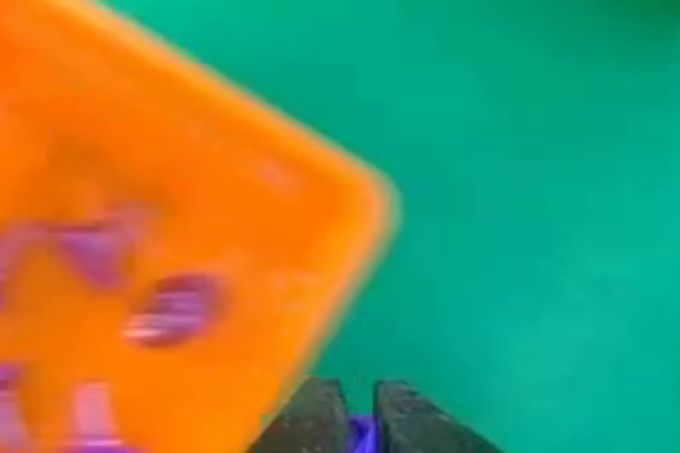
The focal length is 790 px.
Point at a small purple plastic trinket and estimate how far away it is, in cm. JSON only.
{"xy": [179, 308], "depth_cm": 19.3}
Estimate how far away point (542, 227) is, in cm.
20.4
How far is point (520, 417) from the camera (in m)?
0.199
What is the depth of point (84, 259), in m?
0.193
